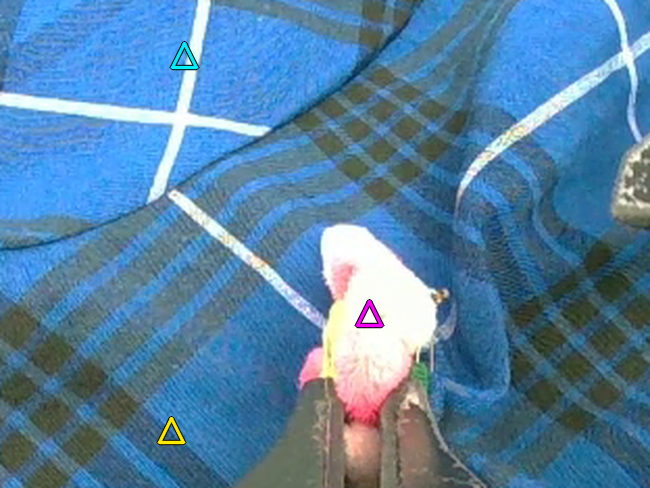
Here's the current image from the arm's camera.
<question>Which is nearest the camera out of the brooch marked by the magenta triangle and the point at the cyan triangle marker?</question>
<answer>the brooch marked by the magenta triangle</answer>
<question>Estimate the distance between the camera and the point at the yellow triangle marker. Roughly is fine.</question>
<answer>I'd say 17 centimetres.</answer>
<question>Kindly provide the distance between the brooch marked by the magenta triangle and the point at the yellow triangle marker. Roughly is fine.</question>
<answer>That's roughly 6 centimetres.</answer>
